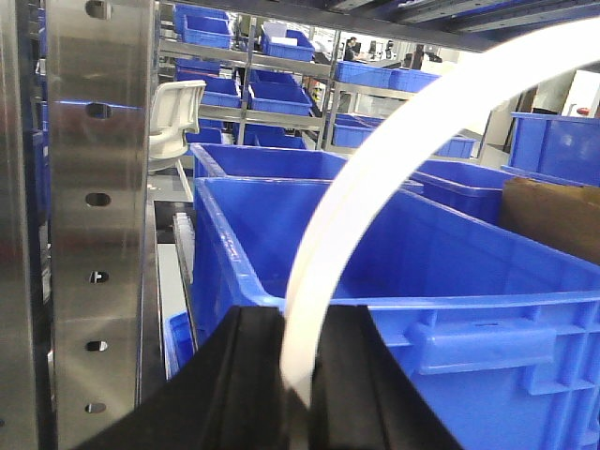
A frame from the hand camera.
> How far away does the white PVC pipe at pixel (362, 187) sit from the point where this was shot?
About 9.4 centimetres.
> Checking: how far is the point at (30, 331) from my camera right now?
It's roughly 28.4 centimetres from the lens.
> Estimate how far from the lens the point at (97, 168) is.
It's roughly 26.7 centimetres from the lens.
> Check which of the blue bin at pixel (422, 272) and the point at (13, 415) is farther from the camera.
the blue bin at pixel (422, 272)
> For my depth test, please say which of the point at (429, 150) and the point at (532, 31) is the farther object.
My answer is the point at (532, 31).
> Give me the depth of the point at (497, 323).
32.4 centimetres from the camera.
